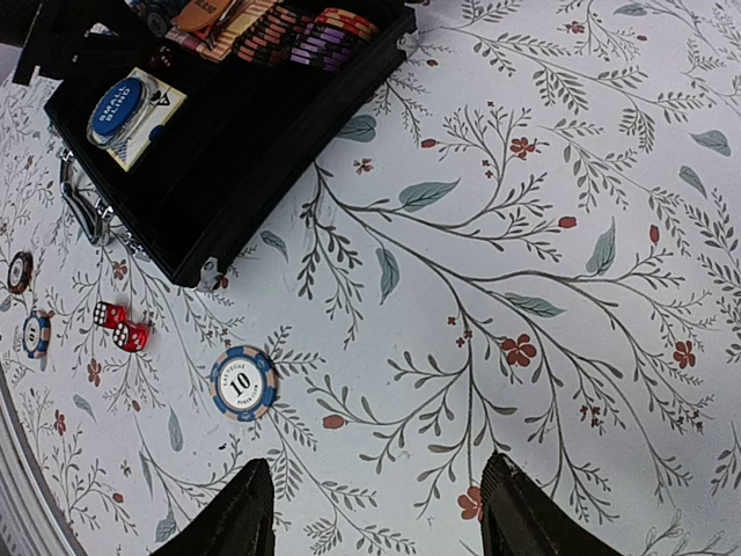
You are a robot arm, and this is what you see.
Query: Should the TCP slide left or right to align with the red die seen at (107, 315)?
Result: left
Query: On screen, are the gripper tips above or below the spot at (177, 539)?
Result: above
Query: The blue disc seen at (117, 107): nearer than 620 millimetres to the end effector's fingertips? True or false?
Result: true
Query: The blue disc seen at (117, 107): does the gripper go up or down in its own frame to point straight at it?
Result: up
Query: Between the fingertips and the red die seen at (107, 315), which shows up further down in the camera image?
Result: the fingertips
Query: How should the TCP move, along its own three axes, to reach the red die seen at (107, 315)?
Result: left 169 millimetres, down 25 millimetres, forward 118 millimetres
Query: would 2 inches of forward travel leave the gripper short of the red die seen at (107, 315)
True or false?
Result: true
